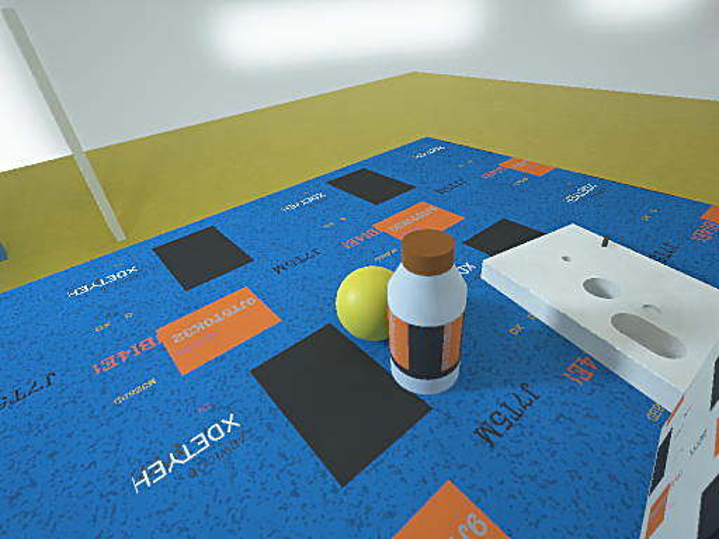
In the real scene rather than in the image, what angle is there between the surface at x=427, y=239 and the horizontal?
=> 0°
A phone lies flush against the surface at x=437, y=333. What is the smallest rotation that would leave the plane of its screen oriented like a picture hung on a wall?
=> 0°
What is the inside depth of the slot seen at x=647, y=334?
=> 1.8 cm
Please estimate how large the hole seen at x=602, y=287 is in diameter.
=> 2.7 cm
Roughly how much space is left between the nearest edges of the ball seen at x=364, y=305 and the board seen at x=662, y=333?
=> 8.9 cm
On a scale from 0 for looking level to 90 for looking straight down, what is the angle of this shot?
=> 35°
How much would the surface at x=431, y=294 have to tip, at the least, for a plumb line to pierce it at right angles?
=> 62°
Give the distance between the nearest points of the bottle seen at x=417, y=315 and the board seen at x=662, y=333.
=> 8.1 cm
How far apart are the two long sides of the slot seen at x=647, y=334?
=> 2.5 cm
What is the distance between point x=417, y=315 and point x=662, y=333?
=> 18.1 cm
